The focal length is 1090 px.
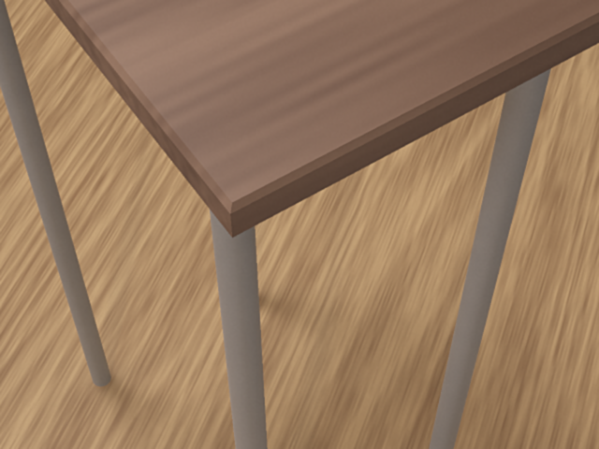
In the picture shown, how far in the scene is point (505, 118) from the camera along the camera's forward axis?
22.6 centimetres

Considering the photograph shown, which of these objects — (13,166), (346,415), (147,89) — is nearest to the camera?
(147,89)

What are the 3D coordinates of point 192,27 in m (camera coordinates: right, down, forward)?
(-0.018, -0.033, 0.184)

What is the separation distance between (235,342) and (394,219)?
28.9 centimetres

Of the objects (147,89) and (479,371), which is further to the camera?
(479,371)

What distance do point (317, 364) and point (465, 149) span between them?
0.455ft

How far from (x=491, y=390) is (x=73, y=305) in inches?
6.81

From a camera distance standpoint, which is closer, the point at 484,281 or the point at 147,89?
the point at 147,89

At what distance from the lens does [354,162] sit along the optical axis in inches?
6.77

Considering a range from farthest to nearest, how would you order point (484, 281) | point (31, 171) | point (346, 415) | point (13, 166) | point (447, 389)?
point (13, 166) → point (346, 415) → point (31, 171) → point (447, 389) → point (484, 281)

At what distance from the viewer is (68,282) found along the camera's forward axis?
0.39 m

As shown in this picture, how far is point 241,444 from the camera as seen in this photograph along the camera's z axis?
10.12 inches

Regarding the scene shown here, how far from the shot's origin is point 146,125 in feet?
0.59

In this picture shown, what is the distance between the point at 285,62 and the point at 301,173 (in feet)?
0.08

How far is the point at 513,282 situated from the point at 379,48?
1.032ft

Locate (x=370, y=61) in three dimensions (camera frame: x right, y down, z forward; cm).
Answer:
(1.2, -2.7, 18.0)

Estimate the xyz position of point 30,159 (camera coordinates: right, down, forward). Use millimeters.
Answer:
(-82, -20, 334)

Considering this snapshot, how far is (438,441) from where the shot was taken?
1.130ft

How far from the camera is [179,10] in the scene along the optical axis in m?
0.19

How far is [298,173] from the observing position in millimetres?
166

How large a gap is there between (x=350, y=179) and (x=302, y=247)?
4.6 centimetres

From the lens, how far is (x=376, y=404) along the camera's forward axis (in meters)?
0.45

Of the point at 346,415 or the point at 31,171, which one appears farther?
the point at 346,415
